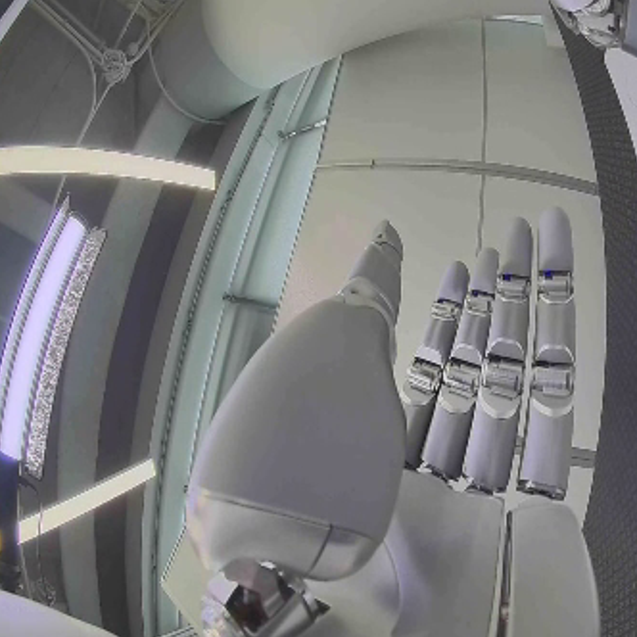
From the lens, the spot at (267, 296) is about 73.4 in away.
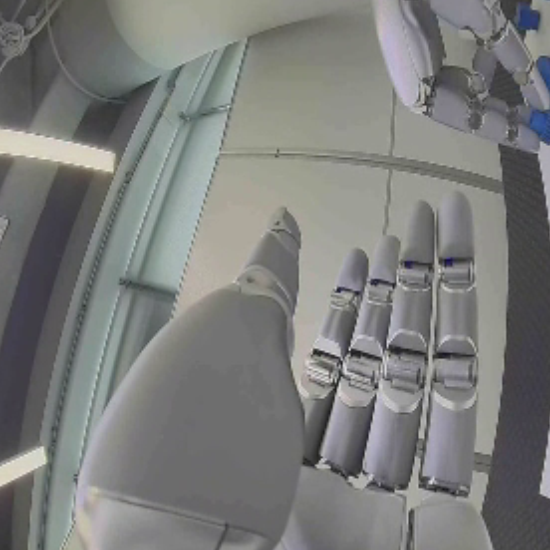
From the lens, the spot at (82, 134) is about 62.5 in away.
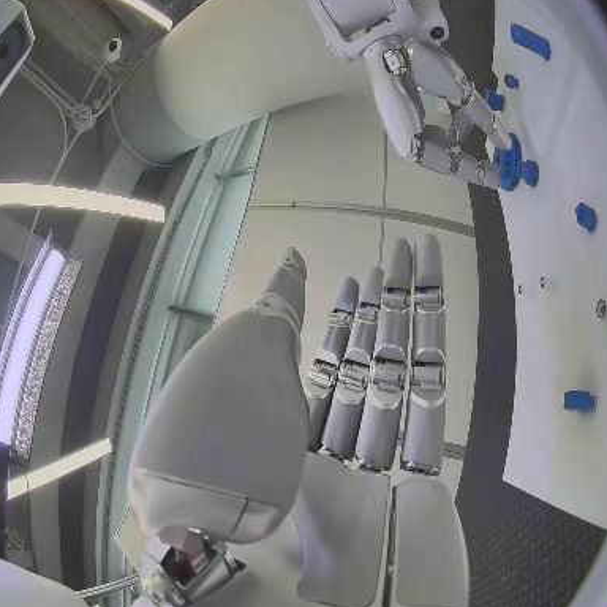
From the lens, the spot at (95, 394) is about 46.3 in away.
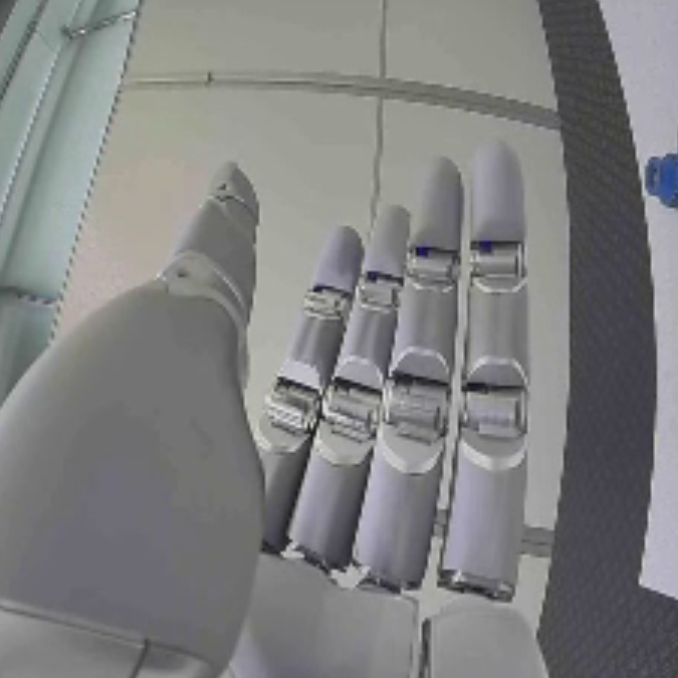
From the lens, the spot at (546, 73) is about 38.3 in away.
